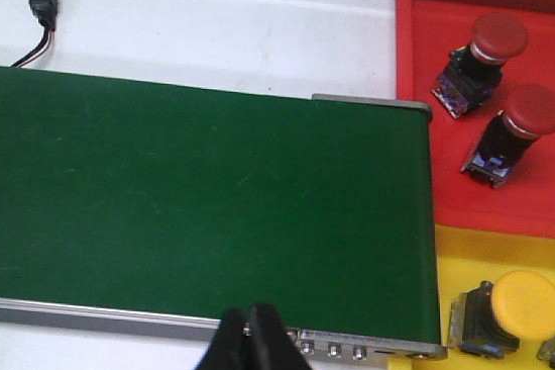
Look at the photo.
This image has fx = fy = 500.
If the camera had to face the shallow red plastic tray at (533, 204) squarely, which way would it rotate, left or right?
right
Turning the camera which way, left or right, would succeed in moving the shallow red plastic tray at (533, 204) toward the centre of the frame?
right
